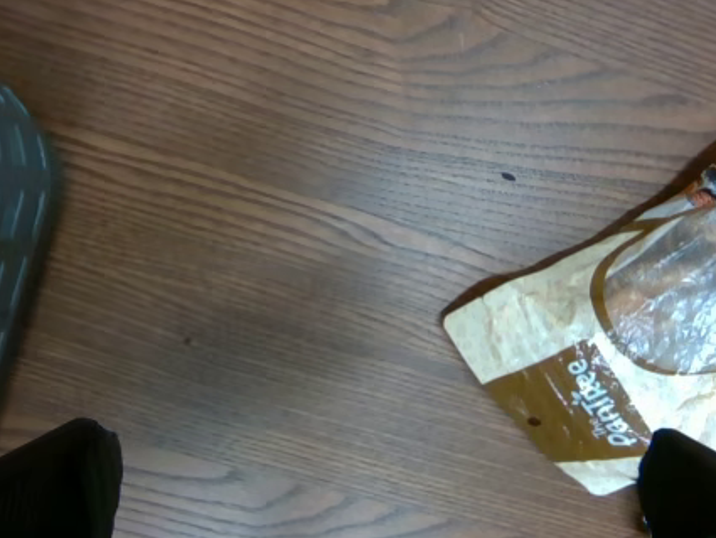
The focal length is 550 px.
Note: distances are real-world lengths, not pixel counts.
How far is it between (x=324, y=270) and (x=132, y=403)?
0.132 meters

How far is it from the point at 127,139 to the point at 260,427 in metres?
0.178

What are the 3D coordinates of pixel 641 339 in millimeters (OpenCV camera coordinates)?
(147, 37, 278)

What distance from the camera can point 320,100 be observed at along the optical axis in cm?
30.5

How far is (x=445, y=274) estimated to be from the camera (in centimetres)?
31.9

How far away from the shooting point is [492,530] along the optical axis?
1.102 ft

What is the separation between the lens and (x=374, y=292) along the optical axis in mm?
317

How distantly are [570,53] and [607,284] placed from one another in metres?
0.137

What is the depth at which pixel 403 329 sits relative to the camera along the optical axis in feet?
1.052

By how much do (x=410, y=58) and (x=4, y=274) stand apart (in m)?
0.234

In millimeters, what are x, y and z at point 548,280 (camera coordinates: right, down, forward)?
(105, 6, 297)

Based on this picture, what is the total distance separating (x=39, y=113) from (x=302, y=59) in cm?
14.4

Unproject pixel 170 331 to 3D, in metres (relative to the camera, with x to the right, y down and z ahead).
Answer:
(-0.105, 0.035, 0.312)

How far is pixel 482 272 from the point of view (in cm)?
32.0

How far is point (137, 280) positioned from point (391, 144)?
0.162 metres

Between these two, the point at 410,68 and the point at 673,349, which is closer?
the point at 673,349

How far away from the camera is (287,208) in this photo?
0.310 meters

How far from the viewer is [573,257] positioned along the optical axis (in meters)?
0.308

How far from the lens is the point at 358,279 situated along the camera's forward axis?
12.44 inches

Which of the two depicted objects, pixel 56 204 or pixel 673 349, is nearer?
pixel 673 349
